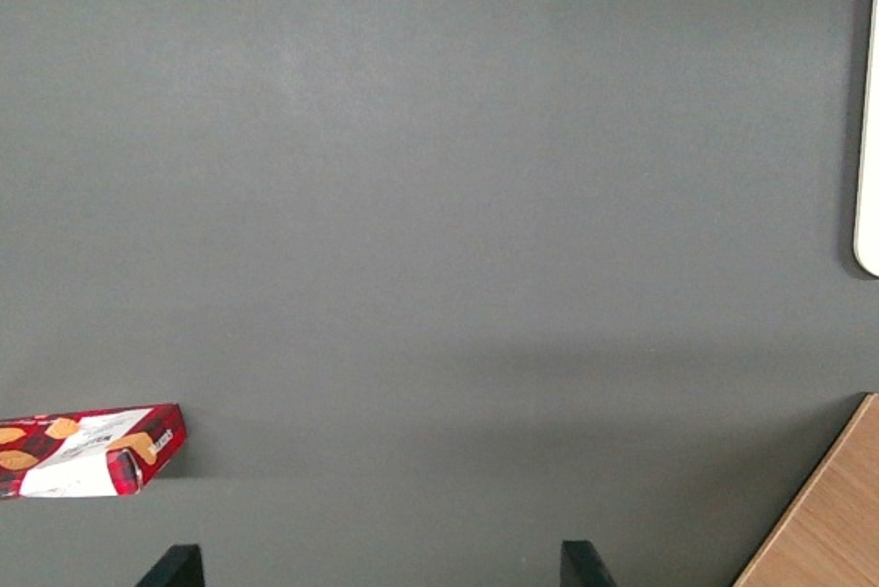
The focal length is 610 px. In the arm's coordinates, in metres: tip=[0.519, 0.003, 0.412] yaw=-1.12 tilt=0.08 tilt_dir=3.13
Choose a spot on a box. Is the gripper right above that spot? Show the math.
Box: at (95, 454)
Where the gripper would land: (423, 303)
Offset right in the picture ~ -0.274 m
Offset up in the picture ~ -0.111 m
Picture right, in the arm's axes = (cos(yaw), sin(yaw)) = (cos(-1.12), sin(-1.12)) = (0.436, -0.900)
Picture up, in the arm's axes = (-sin(yaw), cos(yaw)) = (0.900, 0.436)
Move = offset right * picture right + offset up * picture up = -0.274 * (0.436, -0.900) + (-0.111) * (0.900, 0.436) = (-0.219, 0.198) m
Target = tip + move = (0.519, 0.003) + (-0.219, 0.198) = (0.300, 0.201) m
Length of the move = sqrt((-0.219)**2 + 0.198**2) = 0.295 m
Lined up (within 0.02 m)? 0.295 >= 0.02, so no
